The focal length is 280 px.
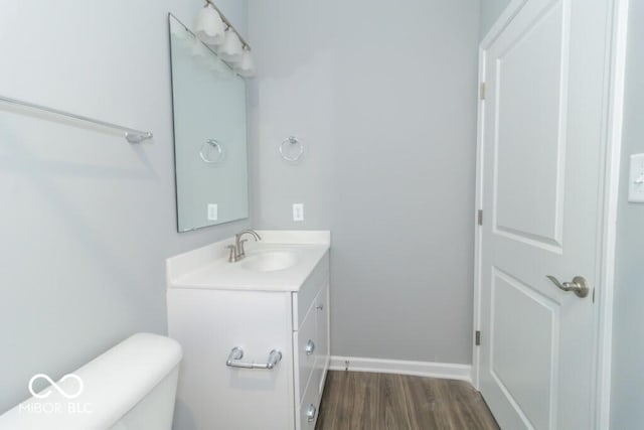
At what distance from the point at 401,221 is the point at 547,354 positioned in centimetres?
97

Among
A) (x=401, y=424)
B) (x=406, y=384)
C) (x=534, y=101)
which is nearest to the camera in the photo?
(x=534, y=101)

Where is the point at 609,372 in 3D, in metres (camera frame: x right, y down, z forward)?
(0.83, 0.45, 0.82)

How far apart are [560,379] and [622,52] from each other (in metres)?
1.06

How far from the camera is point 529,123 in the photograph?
47.1 inches

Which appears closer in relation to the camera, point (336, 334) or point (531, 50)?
point (531, 50)

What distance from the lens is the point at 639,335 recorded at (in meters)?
0.72

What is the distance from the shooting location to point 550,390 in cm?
107

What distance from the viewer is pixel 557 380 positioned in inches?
40.7

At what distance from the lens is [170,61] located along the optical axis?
46.1 inches

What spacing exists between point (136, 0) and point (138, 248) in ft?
2.87

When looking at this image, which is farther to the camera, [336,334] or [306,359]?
[336,334]

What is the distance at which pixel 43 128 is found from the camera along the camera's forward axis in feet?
2.31

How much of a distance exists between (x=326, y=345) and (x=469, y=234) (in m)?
1.14

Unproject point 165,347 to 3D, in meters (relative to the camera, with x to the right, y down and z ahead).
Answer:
(-0.45, 0.39, 0.82)

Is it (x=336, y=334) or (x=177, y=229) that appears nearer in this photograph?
(x=177, y=229)

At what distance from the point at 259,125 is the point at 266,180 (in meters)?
0.38

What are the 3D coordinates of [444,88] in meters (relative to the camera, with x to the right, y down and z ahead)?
(0.76, -0.79, 1.76)

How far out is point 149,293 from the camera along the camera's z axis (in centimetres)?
105

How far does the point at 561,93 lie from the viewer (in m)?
1.00

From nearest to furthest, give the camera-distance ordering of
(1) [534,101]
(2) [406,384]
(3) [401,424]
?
(1) [534,101]
(3) [401,424]
(2) [406,384]

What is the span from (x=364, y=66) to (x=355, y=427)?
6.83ft

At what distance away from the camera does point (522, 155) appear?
125 centimetres
